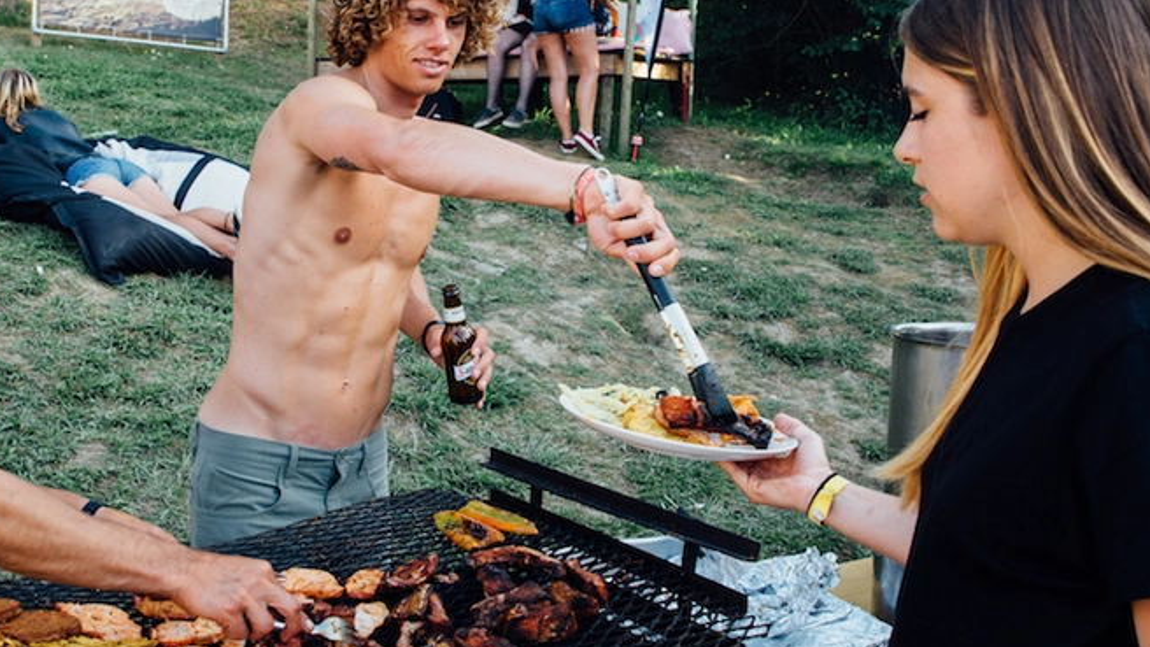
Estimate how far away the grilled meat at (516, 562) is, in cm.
300.2
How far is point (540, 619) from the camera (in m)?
2.711
